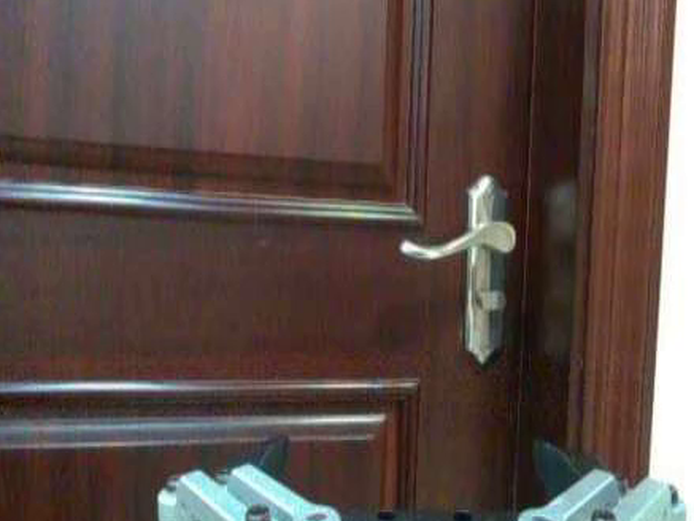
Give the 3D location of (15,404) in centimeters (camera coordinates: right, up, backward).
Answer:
(-30.4, -10.0, -49.7)

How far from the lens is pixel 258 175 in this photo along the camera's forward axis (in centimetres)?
51.9

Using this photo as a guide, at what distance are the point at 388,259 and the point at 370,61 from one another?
6.00 inches

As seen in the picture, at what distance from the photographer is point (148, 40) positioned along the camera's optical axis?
1.650 ft

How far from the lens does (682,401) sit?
485 millimetres

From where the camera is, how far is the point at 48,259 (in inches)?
19.52

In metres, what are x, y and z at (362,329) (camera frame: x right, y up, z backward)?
(0.018, -0.053, -0.536)

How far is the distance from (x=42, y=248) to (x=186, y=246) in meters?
0.13

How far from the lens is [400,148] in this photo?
537 millimetres

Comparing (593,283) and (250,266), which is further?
(250,266)

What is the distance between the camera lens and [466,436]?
55.4 cm

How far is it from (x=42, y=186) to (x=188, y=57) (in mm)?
158

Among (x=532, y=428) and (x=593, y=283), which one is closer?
(x=593, y=283)

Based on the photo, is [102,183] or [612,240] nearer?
[612,240]

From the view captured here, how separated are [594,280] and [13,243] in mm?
527

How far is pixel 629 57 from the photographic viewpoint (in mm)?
445

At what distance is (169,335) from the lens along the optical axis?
51.2 centimetres

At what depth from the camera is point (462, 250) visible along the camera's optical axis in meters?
0.50

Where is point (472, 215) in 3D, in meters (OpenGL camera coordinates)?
(0.134, 0.036, -0.542)

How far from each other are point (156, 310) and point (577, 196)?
1.333 ft

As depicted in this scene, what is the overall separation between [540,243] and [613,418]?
0.15 meters
